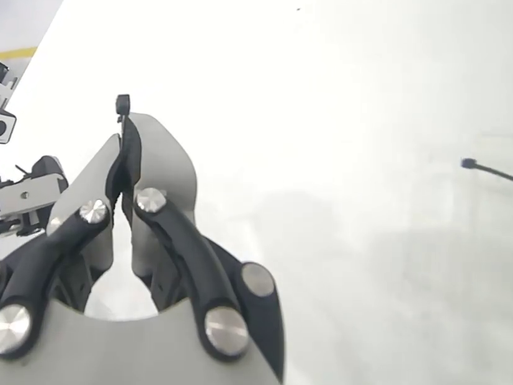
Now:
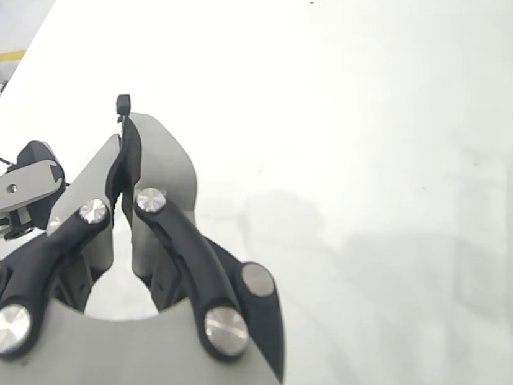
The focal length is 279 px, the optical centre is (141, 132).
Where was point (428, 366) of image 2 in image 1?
[390, 341]
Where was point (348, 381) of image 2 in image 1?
[321, 354]
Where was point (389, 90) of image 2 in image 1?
[371, 94]
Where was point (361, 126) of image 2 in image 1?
[343, 127]
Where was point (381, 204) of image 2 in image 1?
[357, 199]
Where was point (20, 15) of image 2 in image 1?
[28, 12]
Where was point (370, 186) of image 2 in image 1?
[348, 183]
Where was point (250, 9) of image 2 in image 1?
[246, 14]
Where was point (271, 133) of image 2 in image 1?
[262, 134]
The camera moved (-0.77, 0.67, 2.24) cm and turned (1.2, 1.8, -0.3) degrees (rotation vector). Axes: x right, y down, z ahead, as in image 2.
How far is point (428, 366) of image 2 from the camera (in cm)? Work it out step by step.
In image 1: (390, 341)
Lens distortion: too large to triangulate
Depth ≈ 14.3 cm
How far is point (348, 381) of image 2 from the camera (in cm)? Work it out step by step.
In image 1: (321, 354)
Lens distortion: small
Without the rotation = (321, 354) rotated by (-1.2, -1.8, 0.3) degrees = (311, 360)
Parallax in x = 311 − 348 = -37 px
Pixels from centre = 311 − 141 = 170 px
Depth = (focal length × move right − pixels from centre × move ahead) ÷ parallax = (279 × (-0.77) − 170 × 2.24) ÷ (-37) = (-214.83 − 380.8) ÷ (-37) = -595.63 ÷ (-37) = 16.1 cm
